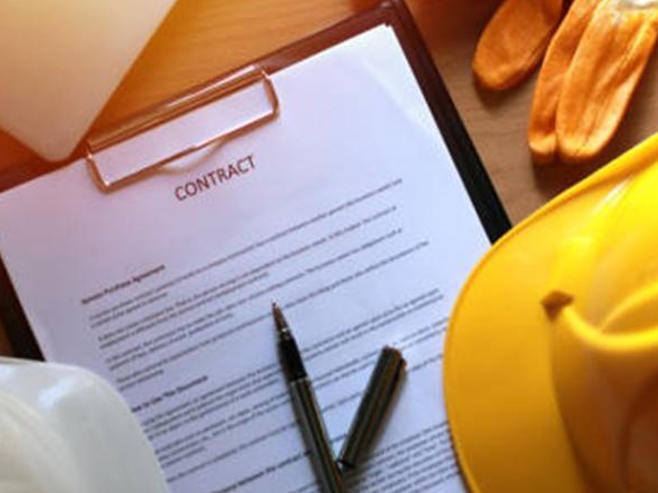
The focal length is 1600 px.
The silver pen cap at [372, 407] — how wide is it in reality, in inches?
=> I'd say 0.5 inches.
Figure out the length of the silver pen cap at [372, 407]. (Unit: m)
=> Around 0.060 meters long.
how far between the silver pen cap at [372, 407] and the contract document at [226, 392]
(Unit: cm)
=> 6.8 centimeters
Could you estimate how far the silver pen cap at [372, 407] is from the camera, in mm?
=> Approximately 736 millimeters.
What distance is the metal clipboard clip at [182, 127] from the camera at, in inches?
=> Roughly 29.7 inches from the viewpoint.
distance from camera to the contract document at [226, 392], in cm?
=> It's roughly 74.1 centimeters from the lens.
